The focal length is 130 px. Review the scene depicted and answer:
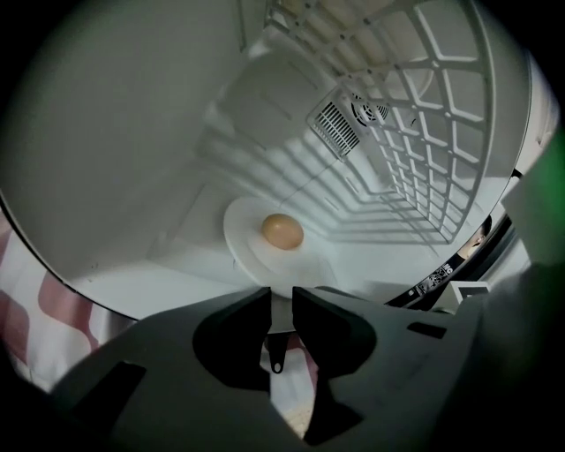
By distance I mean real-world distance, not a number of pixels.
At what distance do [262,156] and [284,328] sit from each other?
219mm

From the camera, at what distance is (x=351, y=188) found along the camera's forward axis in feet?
0.82

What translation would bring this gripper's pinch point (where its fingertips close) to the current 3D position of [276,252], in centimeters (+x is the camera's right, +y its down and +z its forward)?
(-1.4, -2.2, 3.5)

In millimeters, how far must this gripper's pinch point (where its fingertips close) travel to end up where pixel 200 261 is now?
78

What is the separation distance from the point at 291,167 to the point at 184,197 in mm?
160

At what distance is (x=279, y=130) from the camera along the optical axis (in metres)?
0.17

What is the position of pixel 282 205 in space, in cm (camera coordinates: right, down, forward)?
(0.2, -3.7, 25.1)

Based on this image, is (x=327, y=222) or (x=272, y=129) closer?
(x=272, y=129)

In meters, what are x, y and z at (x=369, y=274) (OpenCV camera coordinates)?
(0.165, 0.094, 0.217)

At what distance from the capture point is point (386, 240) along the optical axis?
0.21 m

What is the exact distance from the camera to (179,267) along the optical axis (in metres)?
0.08

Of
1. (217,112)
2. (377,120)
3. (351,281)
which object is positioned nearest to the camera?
(377,120)

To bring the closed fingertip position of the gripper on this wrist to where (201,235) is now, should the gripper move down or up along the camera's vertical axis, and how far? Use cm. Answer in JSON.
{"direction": "up", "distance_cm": 4.4}

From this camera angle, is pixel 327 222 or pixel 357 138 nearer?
pixel 357 138

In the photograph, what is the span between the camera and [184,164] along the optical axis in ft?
0.47

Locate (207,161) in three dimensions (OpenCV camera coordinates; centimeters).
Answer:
(-11.2, -9.5, 17.2)

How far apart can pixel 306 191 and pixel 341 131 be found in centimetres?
11.7

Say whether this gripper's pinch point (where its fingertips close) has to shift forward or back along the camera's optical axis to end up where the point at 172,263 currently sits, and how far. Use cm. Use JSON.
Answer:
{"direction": "back", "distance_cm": 3.2}

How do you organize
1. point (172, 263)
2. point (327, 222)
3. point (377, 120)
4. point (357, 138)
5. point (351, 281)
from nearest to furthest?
point (172, 263) → point (377, 120) → point (357, 138) → point (351, 281) → point (327, 222)

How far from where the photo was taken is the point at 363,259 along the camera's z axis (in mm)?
236

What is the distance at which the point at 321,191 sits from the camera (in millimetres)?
245

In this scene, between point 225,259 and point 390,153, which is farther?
point 390,153

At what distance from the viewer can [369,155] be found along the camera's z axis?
0.21 meters

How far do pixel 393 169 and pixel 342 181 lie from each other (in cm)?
9.4

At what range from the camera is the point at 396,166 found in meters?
0.15

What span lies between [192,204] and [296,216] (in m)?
0.20

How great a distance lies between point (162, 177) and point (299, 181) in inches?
7.75
